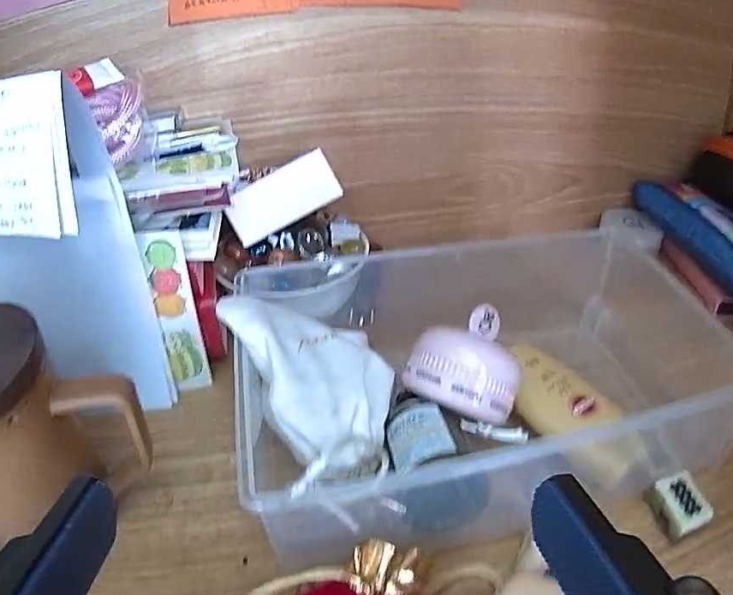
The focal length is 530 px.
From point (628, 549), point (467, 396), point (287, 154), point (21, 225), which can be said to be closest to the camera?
point (628, 549)

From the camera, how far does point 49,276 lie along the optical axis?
9.92 inches

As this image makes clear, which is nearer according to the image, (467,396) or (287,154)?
(467,396)

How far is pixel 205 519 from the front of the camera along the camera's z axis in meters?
0.242

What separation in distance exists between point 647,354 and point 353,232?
219mm

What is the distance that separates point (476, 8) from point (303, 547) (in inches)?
14.74

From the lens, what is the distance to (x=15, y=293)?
0.252 meters

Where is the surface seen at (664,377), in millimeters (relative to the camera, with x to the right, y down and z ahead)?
(191, 47, 295)

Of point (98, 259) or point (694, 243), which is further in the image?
point (694, 243)

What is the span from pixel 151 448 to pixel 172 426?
79mm

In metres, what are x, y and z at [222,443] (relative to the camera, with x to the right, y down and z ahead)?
(-0.082, 0.084, 0.285)

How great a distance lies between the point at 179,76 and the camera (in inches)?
12.98

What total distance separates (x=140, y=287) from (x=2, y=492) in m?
0.137

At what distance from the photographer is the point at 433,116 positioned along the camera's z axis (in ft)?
1.291

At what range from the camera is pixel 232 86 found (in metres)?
0.344

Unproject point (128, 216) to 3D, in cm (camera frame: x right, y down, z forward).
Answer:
(-11.9, -4.3, 24.4)

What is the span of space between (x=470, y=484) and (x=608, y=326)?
21.5cm

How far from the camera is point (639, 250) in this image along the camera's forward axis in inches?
12.31

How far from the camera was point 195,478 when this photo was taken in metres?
0.264

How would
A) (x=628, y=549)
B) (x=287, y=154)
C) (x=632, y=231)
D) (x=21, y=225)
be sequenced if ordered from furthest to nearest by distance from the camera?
1. (x=632, y=231)
2. (x=287, y=154)
3. (x=21, y=225)
4. (x=628, y=549)

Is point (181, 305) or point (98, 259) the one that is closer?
point (98, 259)

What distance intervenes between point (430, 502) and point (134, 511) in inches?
6.26

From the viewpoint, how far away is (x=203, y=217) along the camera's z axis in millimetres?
300
